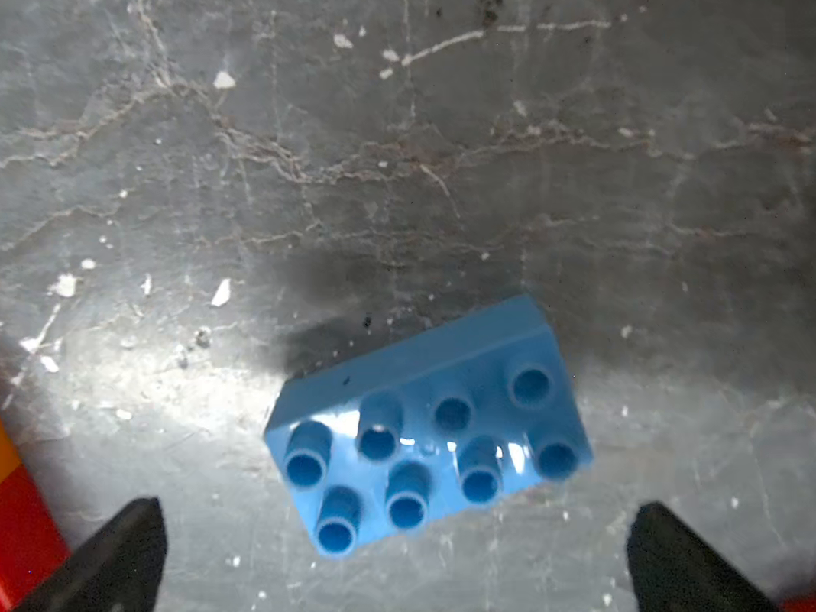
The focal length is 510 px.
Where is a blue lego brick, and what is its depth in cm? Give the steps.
Pixel: (442, 420)
Edge pixels: (287, 483), (569, 377)
Size in the image = sqrt((569 - 287)^2 + (483 - 377)^2) = 301 px
Actual size ≈ 6.0 cm
Distance from the camera = focal length * actual size / size in the image = 510 * 6.0 / 301 = 10.2 cm
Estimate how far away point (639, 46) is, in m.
0.107
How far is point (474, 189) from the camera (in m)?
0.114
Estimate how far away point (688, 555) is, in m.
0.078
